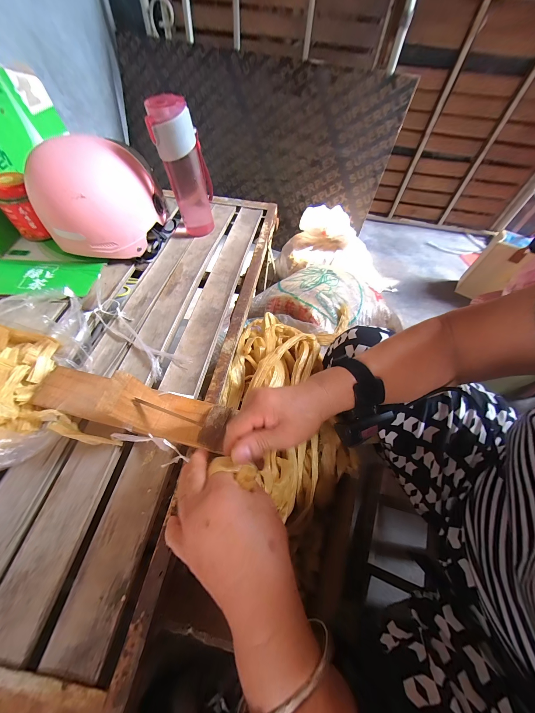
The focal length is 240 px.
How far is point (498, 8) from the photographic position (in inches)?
46.01

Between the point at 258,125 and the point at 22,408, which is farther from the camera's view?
the point at 258,125

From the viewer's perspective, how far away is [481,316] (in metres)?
0.27

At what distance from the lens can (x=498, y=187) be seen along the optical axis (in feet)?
4.88

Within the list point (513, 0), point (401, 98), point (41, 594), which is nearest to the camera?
point (41, 594)

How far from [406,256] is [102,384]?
5.214 feet

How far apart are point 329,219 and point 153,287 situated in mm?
764

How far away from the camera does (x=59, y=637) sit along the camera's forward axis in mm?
241

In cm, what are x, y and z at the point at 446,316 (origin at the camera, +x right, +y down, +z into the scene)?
(22.1, -4.9, 30.1)

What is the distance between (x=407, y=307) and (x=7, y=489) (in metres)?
1.32

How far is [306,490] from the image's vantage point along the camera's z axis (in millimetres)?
419

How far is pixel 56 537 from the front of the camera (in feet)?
0.91

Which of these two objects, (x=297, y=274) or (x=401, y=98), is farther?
(x=401, y=98)

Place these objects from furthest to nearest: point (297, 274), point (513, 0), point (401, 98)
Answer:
point (513, 0) → point (401, 98) → point (297, 274)

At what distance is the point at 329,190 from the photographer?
1064 millimetres

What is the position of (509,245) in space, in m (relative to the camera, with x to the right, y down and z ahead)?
(1.015, -0.466, 1.024)

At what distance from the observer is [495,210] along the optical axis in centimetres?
157.0

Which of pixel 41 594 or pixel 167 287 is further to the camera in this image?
pixel 167 287

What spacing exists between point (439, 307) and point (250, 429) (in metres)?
1.25

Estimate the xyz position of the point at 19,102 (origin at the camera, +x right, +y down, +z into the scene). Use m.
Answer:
(-0.561, -0.576, 0.552)

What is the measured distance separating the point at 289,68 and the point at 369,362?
1.22 meters

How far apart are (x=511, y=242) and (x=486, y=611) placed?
134.0 centimetres

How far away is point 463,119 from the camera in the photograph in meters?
1.31
